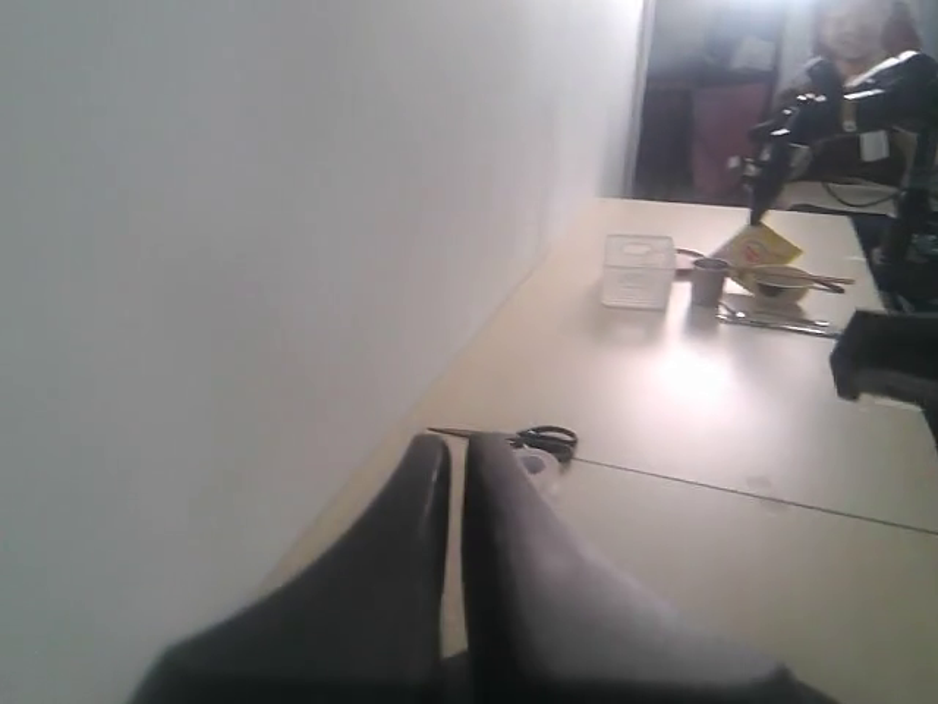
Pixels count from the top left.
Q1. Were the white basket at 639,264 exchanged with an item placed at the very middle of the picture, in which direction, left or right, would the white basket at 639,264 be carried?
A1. Left

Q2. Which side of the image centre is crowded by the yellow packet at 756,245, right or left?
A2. Right

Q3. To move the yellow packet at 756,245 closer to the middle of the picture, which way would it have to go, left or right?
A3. Left

